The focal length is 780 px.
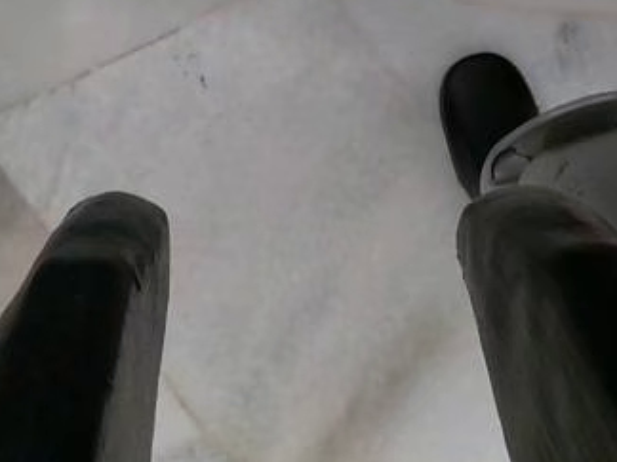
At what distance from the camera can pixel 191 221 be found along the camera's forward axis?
655mm

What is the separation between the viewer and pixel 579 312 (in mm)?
71

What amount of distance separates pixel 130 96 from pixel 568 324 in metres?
0.605

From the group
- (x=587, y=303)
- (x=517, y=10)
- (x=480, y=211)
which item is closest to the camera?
(x=587, y=303)

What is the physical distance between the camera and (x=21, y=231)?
67.4cm

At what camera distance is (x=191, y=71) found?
62.8 cm

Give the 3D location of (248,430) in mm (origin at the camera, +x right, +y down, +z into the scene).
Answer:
(-53, 172, 685)

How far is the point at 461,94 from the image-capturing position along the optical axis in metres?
0.592

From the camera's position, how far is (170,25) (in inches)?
24.48

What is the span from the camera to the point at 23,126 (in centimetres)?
65.4

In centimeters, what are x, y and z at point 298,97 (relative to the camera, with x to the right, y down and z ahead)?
(-0.9, -10.8, 62.4)

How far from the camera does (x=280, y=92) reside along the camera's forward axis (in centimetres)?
62.4

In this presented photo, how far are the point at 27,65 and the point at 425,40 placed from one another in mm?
334

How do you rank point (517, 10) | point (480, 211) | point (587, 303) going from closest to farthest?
point (587, 303), point (480, 211), point (517, 10)

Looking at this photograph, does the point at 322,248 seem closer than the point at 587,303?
No

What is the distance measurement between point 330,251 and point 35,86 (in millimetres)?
288

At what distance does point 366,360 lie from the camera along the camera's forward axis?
0.659m

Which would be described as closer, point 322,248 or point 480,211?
point 480,211

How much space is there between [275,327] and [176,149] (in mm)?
172

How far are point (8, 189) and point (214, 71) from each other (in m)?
0.213

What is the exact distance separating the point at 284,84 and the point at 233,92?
0.043 metres

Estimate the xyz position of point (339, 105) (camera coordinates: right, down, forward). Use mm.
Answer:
(25, -101, 622)

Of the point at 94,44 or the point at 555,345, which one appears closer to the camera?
the point at 555,345
